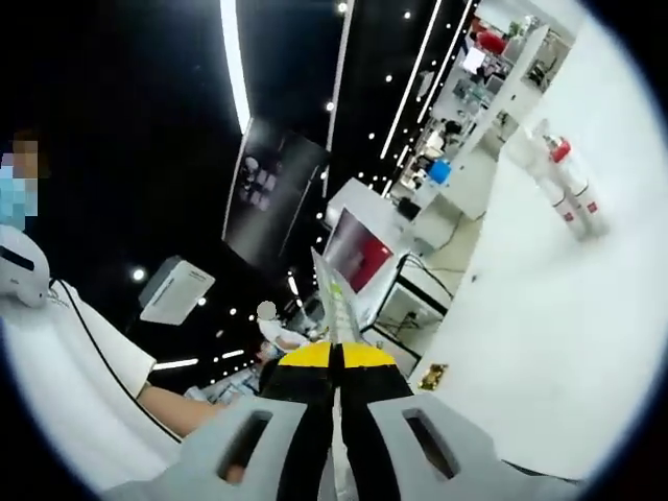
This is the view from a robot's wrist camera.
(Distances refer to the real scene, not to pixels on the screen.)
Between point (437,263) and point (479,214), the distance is 3.5 ft.
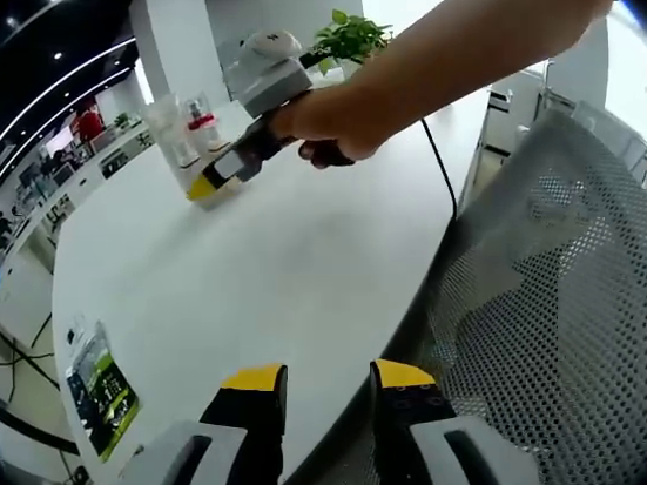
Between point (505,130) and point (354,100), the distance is 8.1 ft.
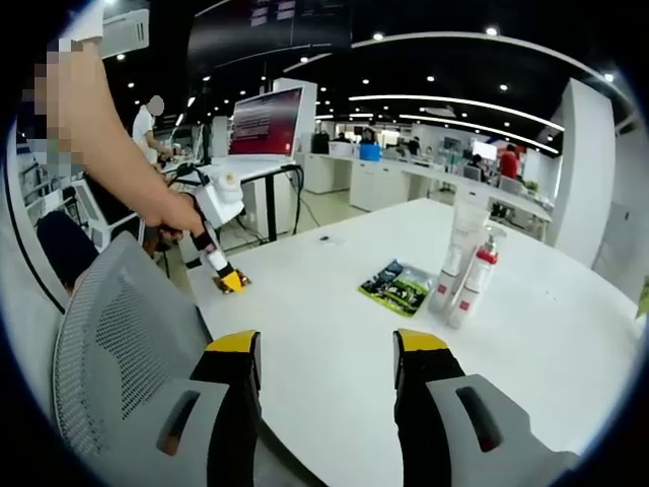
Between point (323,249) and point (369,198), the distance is 8.7 ft.
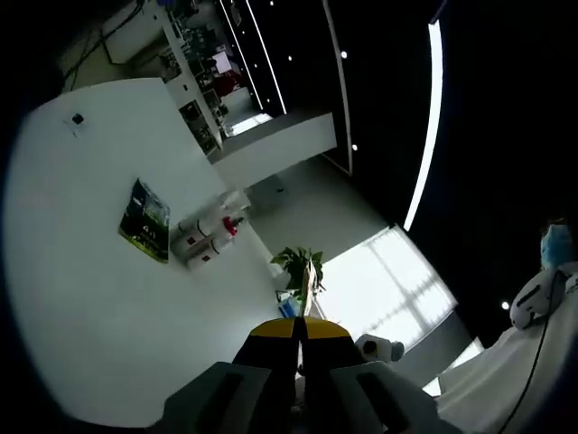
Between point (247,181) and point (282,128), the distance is 3.2 ft.
